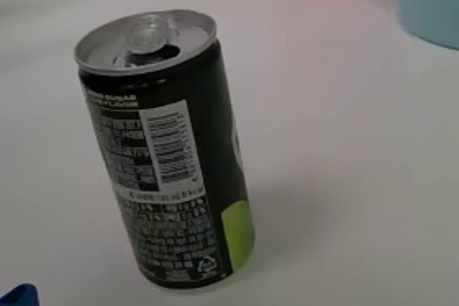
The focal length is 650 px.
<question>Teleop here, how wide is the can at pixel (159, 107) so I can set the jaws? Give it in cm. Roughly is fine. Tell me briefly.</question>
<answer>Probably around 5 cm.</answer>
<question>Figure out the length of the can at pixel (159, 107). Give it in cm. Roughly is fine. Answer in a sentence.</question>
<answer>It comes to about 11 cm.</answer>
